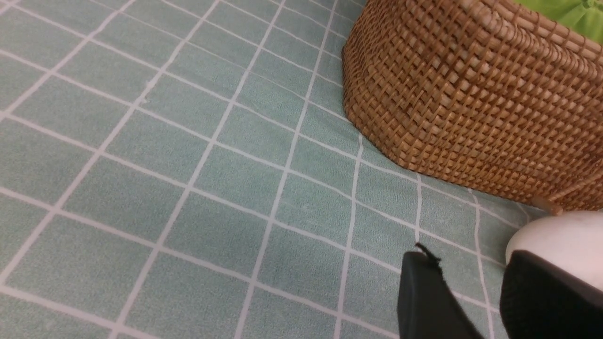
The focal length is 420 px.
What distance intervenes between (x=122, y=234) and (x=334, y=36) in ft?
0.94

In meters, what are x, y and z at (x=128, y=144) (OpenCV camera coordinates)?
(-0.096, -0.017, 0.234)

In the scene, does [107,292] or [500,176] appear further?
[500,176]

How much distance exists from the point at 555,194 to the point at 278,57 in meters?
0.24

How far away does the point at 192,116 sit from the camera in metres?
0.27

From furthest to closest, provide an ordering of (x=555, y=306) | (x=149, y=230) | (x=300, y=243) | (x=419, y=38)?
(x=419, y=38)
(x=300, y=243)
(x=149, y=230)
(x=555, y=306)

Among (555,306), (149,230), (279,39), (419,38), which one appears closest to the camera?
(555,306)

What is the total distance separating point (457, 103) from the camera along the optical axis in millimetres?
273

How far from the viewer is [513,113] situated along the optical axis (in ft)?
0.91

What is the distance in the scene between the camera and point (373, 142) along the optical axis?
31.8 centimetres

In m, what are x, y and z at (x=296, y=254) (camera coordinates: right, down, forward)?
(-0.004, 0.043, 0.230)

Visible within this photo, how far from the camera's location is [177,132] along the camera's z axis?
25.3cm

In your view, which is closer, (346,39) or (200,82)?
(200,82)

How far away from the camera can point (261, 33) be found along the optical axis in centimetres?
35.9

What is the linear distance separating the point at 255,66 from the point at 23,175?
7.04 inches

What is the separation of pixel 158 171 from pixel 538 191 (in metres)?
0.28

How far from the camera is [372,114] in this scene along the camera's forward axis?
0.31 metres

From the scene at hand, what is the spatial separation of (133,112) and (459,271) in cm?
22.2

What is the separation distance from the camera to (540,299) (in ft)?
0.33

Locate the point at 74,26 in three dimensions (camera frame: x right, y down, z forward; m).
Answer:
(-0.148, -0.096, 0.276)

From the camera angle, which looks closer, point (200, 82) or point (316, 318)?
point (316, 318)

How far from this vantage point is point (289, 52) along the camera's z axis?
1.177 ft

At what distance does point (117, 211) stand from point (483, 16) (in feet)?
0.72
